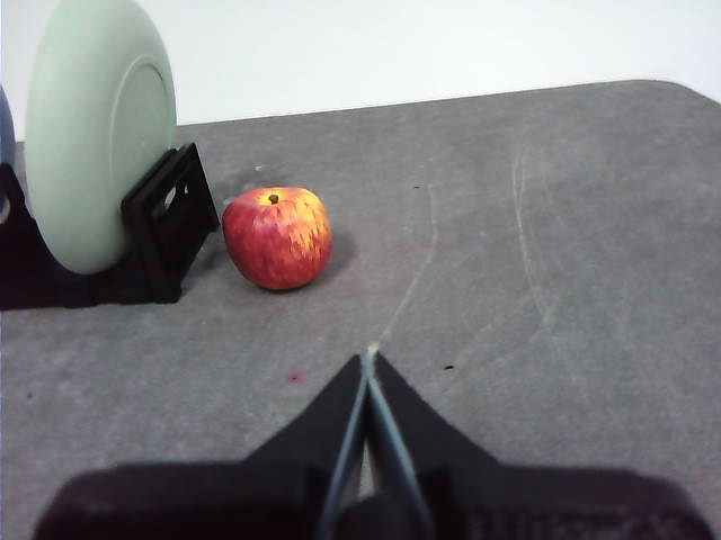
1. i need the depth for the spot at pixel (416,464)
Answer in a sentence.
From the viewpoint of this photo, the spot at pixel (416,464) is 7.9 centimetres away.
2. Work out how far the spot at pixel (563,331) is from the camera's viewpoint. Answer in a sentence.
The estimated depth of the spot at pixel (563,331) from the camera is 30.6 centimetres.
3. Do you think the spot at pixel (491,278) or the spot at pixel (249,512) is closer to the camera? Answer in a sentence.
Between the spot at pixel (491,278) and the spot at pixel (249,512), the lens is nearest to the spot at pixel (249,512).
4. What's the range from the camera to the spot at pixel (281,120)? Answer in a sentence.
Relative to the camera, the spot at pixel (281,120) sits at a depth of 71.0 centimetres.
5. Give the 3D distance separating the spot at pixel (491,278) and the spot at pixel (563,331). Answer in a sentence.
From the spot at pixel (491,278) to the spot at pixel (563,331) it is 6.7 centimetres.
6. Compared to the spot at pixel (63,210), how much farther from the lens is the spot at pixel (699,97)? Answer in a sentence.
The spot at pixel (699,97) sits deeper in the scene than the spot at pixel (63,210), by 32.4 centimetres.
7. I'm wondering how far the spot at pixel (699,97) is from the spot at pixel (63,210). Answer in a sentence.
The vector from the spot at pixel (63,210) to the spot at pixel (699,97) has a length of 68.6 centimetres.
